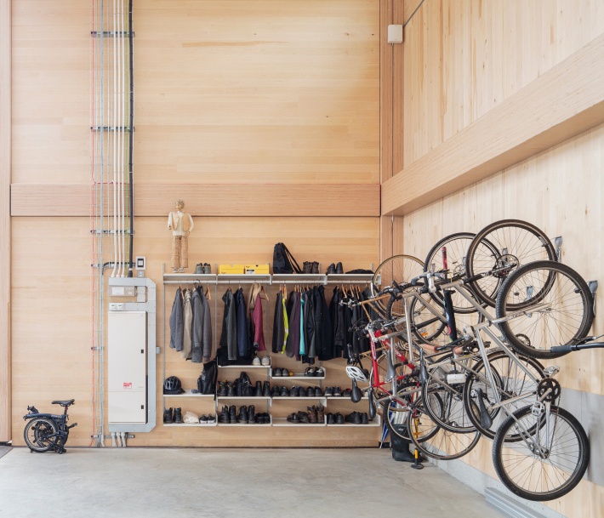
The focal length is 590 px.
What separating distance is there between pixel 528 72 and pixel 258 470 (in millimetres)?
4347

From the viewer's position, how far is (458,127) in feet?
17.5

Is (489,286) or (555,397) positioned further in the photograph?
(489,286)

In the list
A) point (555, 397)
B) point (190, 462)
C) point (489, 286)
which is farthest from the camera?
point (190, 462)

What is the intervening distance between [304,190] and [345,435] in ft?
9.67

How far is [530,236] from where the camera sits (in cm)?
416

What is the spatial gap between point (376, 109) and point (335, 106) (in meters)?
0.50

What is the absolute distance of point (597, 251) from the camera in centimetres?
347

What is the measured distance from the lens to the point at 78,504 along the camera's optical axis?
486 centimetres

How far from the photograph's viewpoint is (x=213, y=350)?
6812 millimetres

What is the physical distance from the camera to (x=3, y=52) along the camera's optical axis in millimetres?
7043

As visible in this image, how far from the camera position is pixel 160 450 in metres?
6.75

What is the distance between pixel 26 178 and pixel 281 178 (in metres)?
3.04

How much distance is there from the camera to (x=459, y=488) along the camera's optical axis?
5.27 meters

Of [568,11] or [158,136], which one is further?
[158,136]

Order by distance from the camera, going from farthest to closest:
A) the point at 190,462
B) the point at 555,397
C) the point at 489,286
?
1. the point at 190,462
2. the point at 489,286
3. the point at 555,397

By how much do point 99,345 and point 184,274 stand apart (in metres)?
1.38

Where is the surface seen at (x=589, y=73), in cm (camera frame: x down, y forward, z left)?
(-99, 316, -154)

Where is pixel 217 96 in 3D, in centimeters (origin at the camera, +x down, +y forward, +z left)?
(-198, 718, 103)

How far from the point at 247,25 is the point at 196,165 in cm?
183

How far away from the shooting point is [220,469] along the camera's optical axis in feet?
19.6

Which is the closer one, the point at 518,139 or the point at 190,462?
the point at 518,139

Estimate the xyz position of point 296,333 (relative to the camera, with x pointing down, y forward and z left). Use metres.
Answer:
(0.85, 6.68, 0.06)
